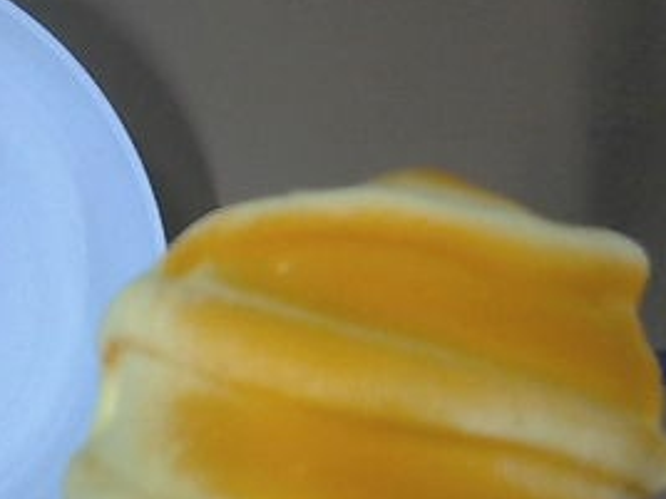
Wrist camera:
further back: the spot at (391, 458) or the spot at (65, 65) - The spot at (65, 65)
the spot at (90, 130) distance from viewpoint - 0.324 m
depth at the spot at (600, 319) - 0.144 m
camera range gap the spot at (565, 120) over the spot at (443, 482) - 0.219 m
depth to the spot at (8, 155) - 0.338 m
